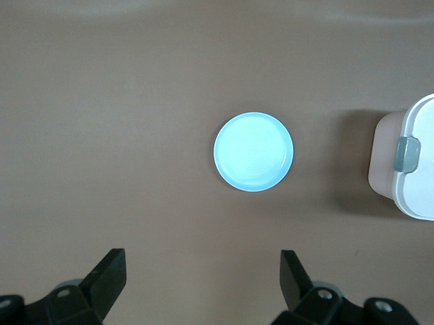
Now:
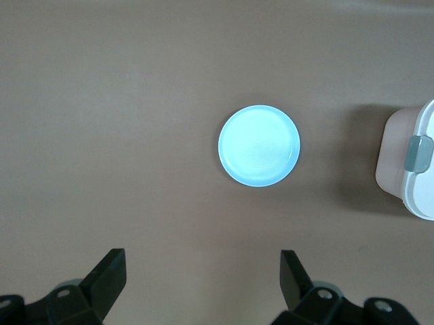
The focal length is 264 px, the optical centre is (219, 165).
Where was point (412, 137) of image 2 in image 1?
[399, 138]
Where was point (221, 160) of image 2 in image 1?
[217, 166]
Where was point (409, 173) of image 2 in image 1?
[398, 173]
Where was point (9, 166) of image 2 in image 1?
[11, 176]
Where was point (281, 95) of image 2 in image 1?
[273, 103]
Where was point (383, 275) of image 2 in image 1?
[381, 278]
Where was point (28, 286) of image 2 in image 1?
[27, 295]
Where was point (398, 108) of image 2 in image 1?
[386, 113]
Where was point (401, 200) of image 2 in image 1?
[392, 200]
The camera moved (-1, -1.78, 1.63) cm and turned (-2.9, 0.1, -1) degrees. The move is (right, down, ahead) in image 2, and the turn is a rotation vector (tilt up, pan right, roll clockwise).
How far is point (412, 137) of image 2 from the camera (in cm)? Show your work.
Match in image 1: (399, 138)
Lens distortion: small
Corrected for the turn = (399, 138) rotated by (2.9, -0.1, 1) degrees = (400, 128)
Shift in x = 400 − 412 = -12 px
Pixels from centre = 400 − 219 = 181 px
Depth = (focal length × move right − pixels from centre × move ahead) / shift = (264 × (-1) − 181 × 1.63) / (-12) = (-264 − 295.03) / (-12) = -559.03 / (-12) = 46.6 cm
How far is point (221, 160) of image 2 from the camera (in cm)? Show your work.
Match in image 1: (217, 166)
Lens distortion: small
Corrected for the turn = (217, 166) rotated by (2.9, -0.1, 1) degrees = (217, 153)
Shift in y = 153 − 160 = -7 px, too small to triangulate
Depth ≈ 59.9 cm
